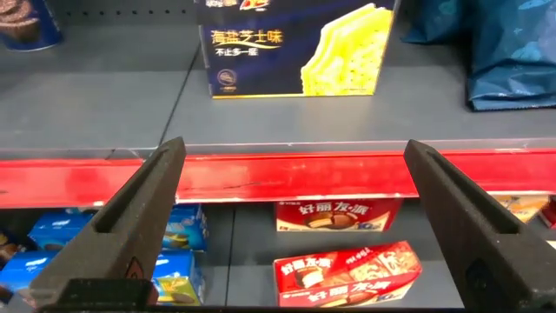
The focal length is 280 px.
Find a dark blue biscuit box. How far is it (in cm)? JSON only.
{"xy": [178, 281], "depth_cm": 44.8}
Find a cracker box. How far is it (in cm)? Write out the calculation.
Position in the image: (363, 276)
Edges: (277, 288), (421, 268)
Size in the image = √((421 - 277)² + (288 - 268)²) = 145 px
Actual size ≈ 24.6 cm
Distance from the camera = focal length · actual size / size in the image = 280 · 24.6 / 145 = 47.5 cm
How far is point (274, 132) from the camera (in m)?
0.247
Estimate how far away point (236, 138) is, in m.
0.241
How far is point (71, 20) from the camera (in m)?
0.434
